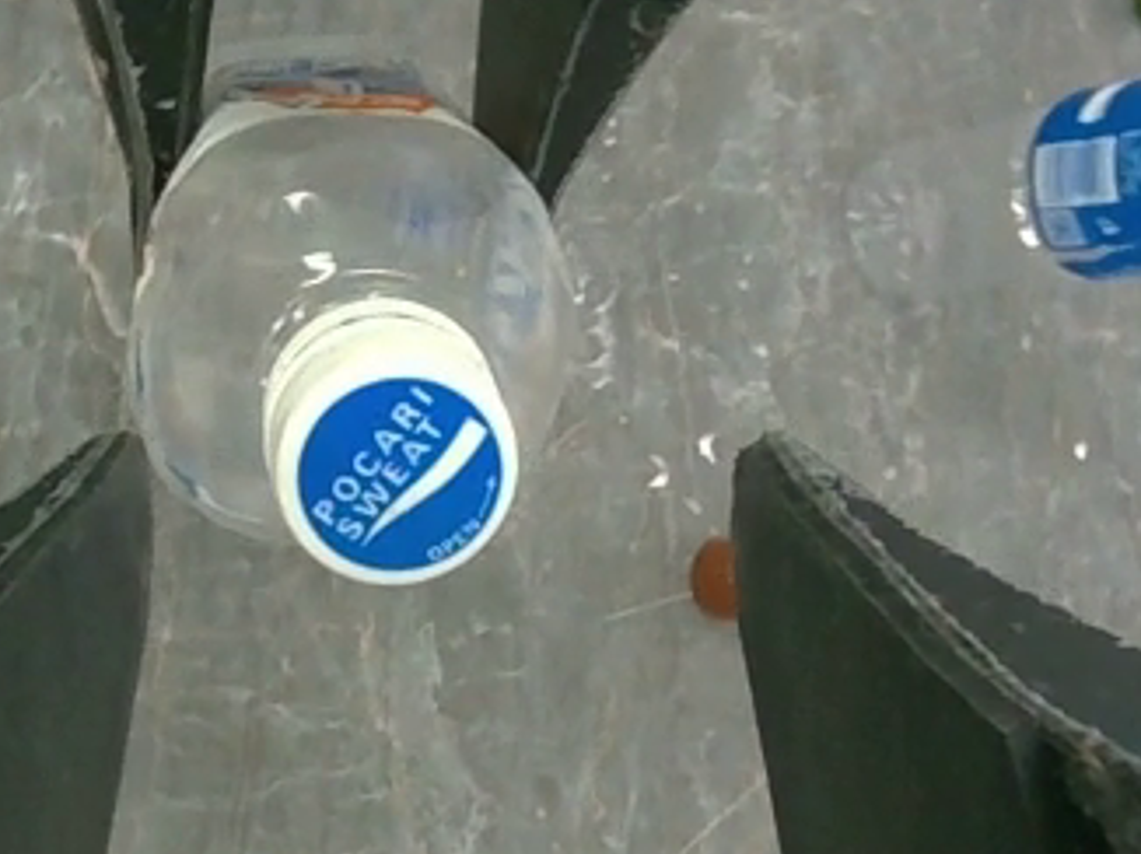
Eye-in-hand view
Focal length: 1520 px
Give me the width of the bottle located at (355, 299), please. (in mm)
66 mm.

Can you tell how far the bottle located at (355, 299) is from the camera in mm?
205 mm.

